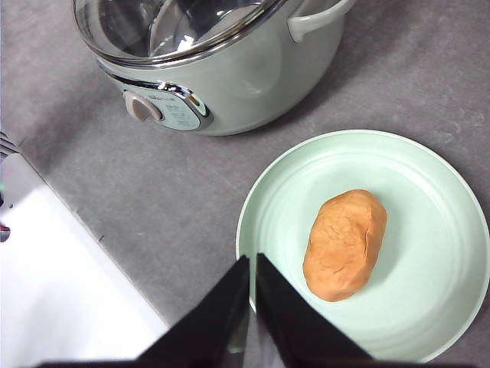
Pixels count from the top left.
The object referred to as the potato at (344,244) is roughly 9.3cm long.
From the image, the width of the potato at (344,244) is estimated at 5.5cm.
Relative to the camera, the green plate at (429,169) sits at a depth of 29.5cm.
From the lens, the potato at (344,244) is about 26.3cm away.
